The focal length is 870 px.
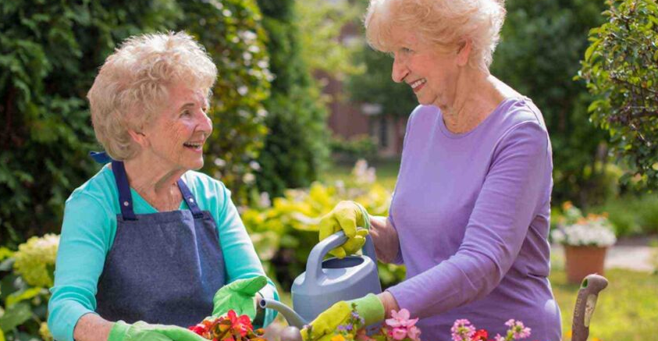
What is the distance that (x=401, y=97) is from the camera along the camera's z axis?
82.5ft

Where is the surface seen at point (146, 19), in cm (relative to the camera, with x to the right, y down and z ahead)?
(-104, -86, 497)

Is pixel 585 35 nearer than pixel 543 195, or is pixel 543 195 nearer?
pixel 543 195

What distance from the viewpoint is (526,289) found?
2176 mm

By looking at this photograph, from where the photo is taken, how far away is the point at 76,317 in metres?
1.92

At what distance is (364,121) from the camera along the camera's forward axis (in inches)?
1272

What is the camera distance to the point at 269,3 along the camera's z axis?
8978mm

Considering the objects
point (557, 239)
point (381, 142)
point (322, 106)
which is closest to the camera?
point (557, 239)

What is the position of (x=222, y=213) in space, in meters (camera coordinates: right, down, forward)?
(-0.29, 0.12, 2.34)

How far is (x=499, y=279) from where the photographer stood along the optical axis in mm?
1945

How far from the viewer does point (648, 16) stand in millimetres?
2359

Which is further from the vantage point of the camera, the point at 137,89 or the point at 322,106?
the point at 322,106

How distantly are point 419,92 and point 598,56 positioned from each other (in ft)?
2.44

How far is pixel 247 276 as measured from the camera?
2235 mm

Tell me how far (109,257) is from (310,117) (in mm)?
6950

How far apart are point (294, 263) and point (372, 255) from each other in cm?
448

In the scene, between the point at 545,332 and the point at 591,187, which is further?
the point at 591,187

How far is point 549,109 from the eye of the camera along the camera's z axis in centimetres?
1057

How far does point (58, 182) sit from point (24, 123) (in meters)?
0.34

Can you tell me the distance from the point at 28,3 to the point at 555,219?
700cm

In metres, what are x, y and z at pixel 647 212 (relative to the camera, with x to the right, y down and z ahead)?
(3.90, 0.52, 10.52)

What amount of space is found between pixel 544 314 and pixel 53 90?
3.24m

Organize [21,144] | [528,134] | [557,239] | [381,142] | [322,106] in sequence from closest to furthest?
[528,134] → [21,144] → [557,239] → [322,106] → [381,142]
